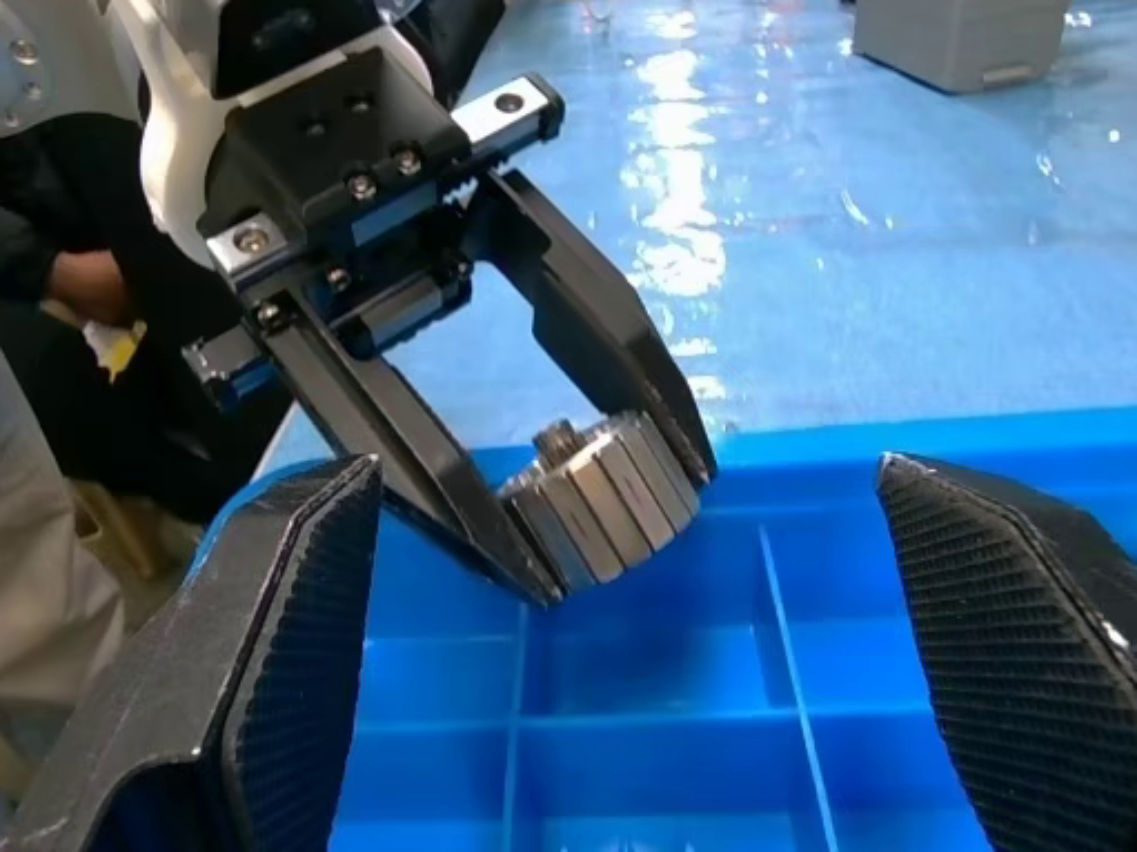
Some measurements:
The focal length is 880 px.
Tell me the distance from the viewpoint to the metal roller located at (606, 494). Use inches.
I'd say 5.8 in.

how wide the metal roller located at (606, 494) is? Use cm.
My estimate is 2.9 cm.

